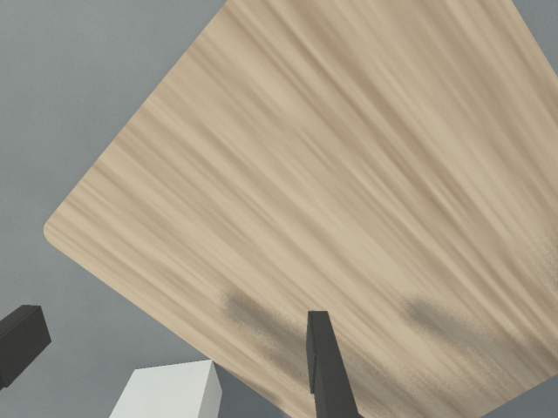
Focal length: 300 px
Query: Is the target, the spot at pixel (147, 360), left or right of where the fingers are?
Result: left
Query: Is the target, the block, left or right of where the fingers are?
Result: left
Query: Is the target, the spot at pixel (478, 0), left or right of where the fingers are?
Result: right
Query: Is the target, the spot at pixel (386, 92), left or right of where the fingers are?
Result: right
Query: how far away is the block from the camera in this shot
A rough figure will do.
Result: about 17 centimetres
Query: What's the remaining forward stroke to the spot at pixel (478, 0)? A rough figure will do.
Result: about 6 centimetres
